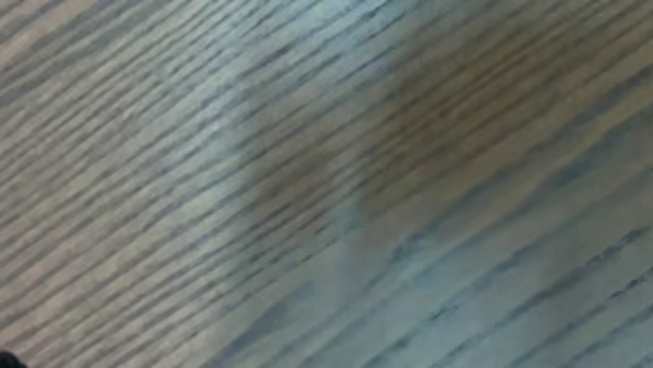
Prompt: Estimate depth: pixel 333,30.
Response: 18.0 cm

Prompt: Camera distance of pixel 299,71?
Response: 18.4 cm

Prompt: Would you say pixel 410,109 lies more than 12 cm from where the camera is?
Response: yes

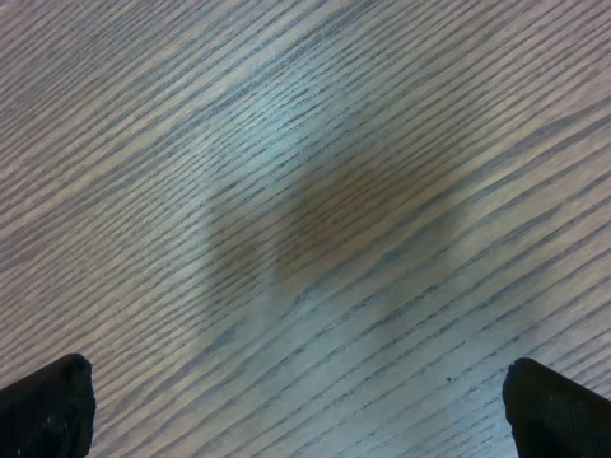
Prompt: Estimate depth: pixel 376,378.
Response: 19.0 cm

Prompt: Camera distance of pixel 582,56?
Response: 16.1 cm

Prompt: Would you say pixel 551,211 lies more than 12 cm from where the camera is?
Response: yes

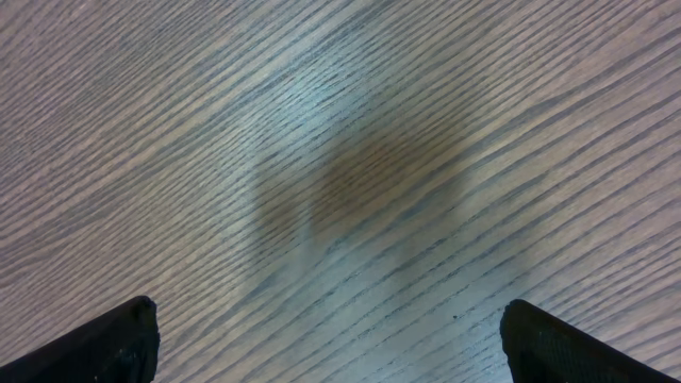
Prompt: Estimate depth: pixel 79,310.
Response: 20.5 cm

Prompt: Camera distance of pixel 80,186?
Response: 19.2 cm

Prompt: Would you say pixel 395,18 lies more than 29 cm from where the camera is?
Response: no

